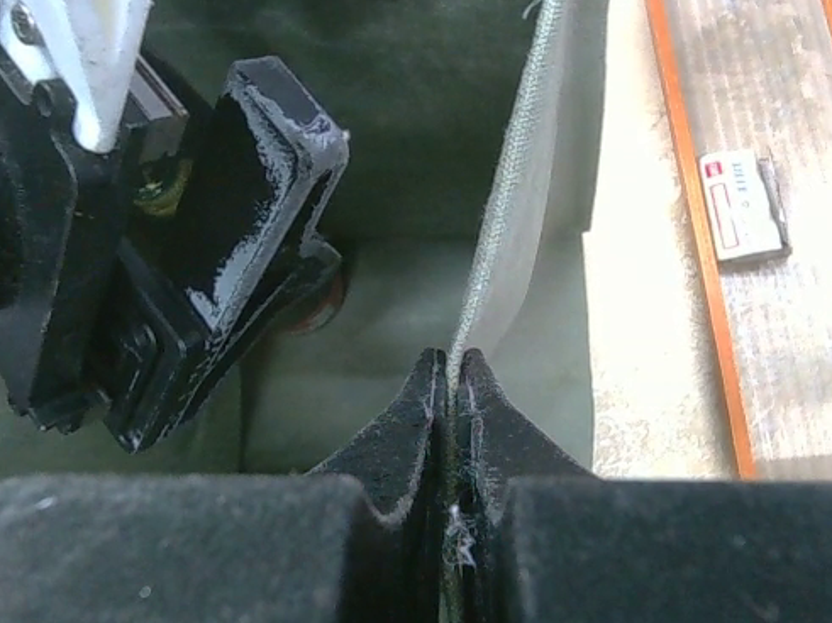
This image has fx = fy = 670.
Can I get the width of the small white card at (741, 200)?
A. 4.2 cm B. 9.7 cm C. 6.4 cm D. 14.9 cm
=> A
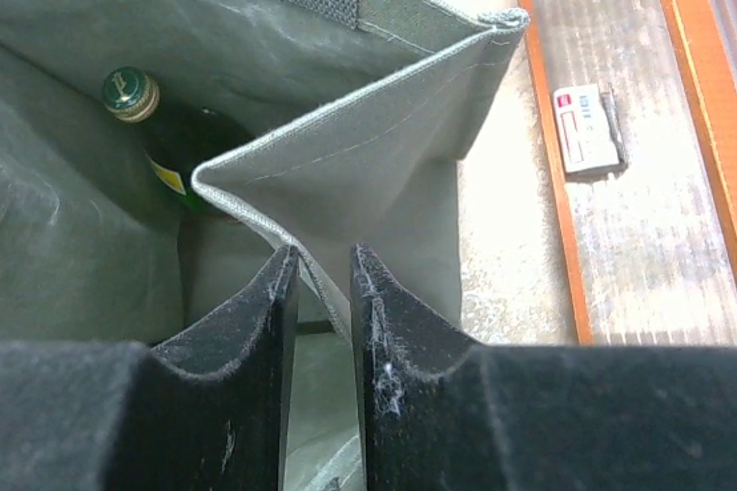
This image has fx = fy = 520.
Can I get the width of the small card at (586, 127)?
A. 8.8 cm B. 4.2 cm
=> B
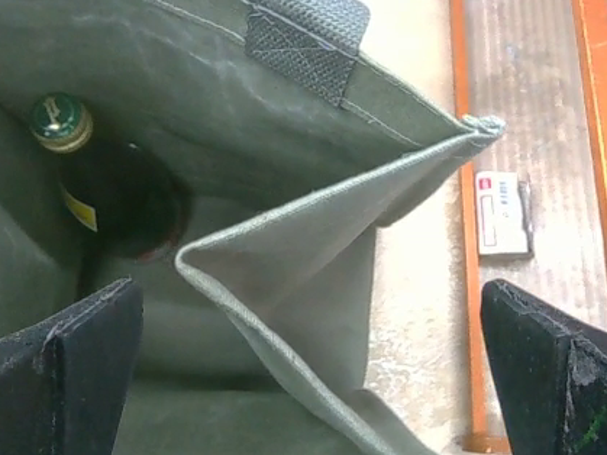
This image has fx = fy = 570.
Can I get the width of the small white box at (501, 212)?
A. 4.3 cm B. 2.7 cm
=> A
